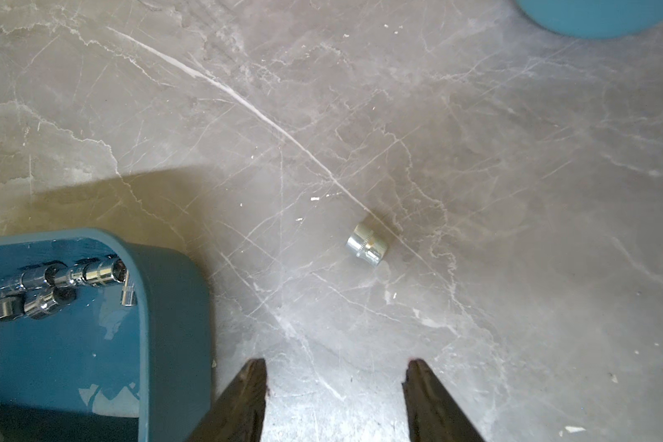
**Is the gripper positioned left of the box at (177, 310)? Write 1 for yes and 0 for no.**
0

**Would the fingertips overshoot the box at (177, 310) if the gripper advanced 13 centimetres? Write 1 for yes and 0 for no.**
1

